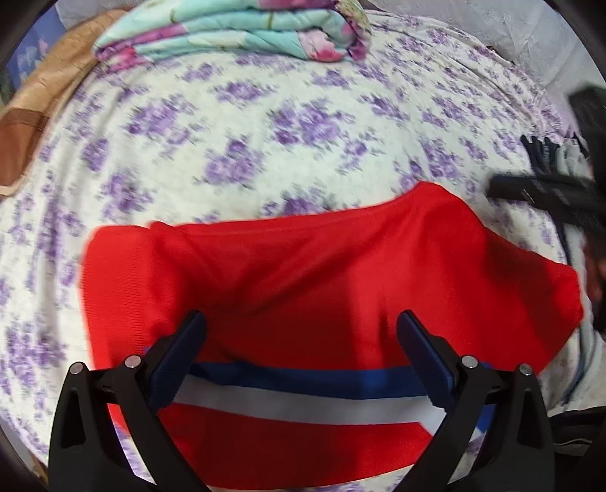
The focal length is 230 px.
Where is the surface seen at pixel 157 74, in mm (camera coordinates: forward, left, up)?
(195, 186, 226)

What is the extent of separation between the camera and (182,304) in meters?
0.101

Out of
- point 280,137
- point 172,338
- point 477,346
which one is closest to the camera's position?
point 172,338

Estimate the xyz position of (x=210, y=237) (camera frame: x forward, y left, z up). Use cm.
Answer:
(12.3, 5.0, 0.6)

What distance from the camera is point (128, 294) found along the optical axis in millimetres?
88

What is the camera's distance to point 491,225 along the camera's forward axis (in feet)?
0.654

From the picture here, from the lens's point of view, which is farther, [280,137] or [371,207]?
[280,137]

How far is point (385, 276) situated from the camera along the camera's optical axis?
138 mm

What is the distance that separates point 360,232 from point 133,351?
144 mm

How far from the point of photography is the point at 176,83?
19.1 centimetres

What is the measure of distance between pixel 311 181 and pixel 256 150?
5.2cm

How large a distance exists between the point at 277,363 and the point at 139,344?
2.87 inches

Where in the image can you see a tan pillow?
(41, 98)

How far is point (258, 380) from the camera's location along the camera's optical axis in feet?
0.372

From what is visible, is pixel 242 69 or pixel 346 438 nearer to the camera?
pixel 346 438

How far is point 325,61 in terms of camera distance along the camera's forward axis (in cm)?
23.9

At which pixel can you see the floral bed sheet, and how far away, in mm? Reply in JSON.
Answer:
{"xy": [242, 113], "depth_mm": 186}

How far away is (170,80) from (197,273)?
0.251 metres

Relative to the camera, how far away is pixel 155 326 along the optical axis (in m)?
0.088
